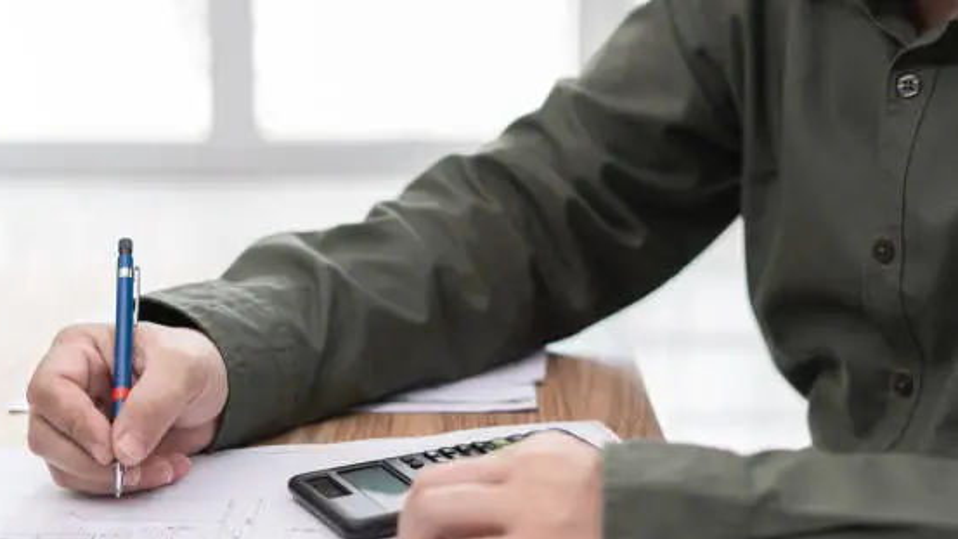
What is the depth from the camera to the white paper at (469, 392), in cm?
163.7
